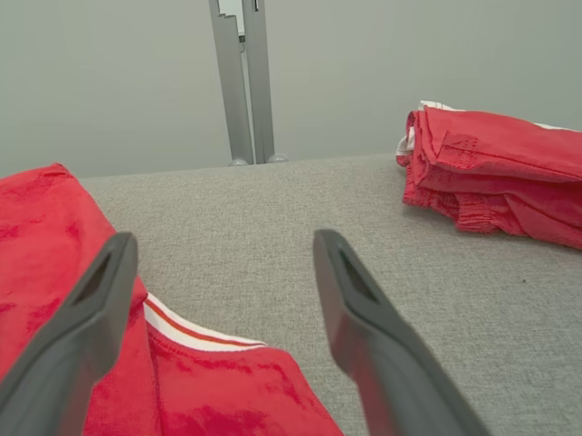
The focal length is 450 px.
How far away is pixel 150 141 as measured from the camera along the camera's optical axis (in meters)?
0.728

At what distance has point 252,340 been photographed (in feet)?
0.803

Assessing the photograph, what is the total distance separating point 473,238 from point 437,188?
0.128 feet

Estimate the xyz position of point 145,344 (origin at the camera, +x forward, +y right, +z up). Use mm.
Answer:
(207, -69, -61)

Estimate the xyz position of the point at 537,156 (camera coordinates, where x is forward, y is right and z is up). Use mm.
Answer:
(288, 142, 36)

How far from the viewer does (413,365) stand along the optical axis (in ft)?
0.252

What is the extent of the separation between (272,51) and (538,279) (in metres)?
0.503

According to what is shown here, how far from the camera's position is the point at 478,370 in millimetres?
231

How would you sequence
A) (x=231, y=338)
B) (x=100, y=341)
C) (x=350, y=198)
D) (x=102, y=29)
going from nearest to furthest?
(x=100, y=341) < (x=231, y=338) < (x=350, y=198) < (x=102, y=29)

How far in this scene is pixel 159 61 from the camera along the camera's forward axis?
0.658 meters

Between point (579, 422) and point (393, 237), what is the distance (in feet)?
0.467

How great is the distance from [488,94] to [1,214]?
26.67 inches

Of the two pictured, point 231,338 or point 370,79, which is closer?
point 231,338

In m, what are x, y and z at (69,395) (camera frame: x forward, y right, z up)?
(0.066, -0.035, -0.028)

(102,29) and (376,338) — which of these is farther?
(102,29)

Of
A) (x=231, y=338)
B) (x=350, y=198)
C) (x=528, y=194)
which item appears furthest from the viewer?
(x=350, y=198)

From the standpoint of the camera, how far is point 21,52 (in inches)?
24.98

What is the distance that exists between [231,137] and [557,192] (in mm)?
525

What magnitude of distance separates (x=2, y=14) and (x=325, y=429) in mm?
729

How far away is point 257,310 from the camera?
0.262 m

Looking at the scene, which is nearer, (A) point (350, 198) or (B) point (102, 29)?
(A) point (350, 198)

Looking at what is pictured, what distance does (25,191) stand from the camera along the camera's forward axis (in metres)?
0.290

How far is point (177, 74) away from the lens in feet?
2.207
